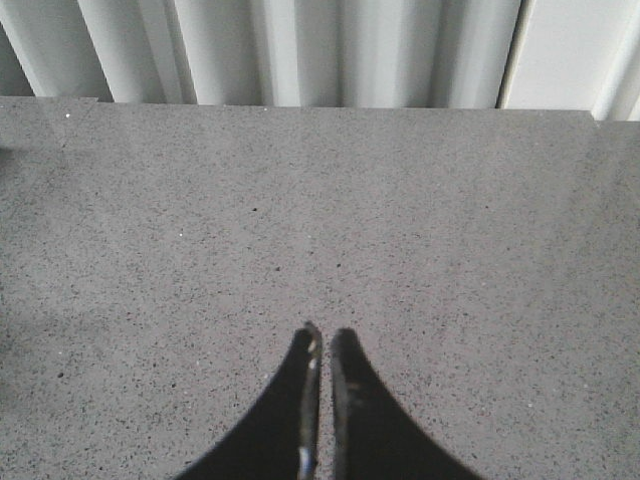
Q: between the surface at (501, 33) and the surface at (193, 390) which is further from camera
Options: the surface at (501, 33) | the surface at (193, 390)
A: the surface at (501, 33)
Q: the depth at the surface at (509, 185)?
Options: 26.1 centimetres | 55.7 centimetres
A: 55.7 centimetres
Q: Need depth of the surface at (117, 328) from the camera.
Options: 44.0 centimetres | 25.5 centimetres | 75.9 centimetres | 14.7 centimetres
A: 44.0 centimetres
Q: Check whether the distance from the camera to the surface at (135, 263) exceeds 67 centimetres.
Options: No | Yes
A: No
